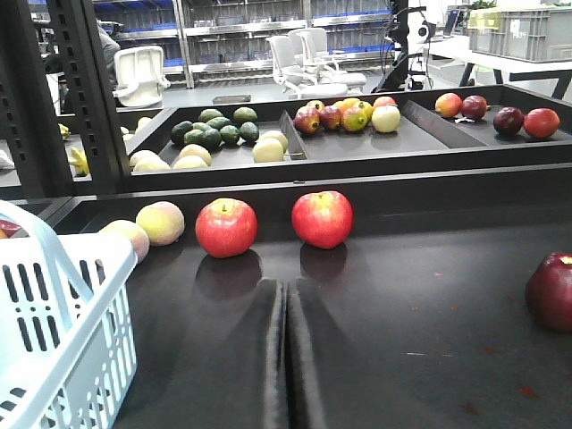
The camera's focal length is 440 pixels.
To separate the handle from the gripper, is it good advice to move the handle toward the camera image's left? yes
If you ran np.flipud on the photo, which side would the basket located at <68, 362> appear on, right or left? left
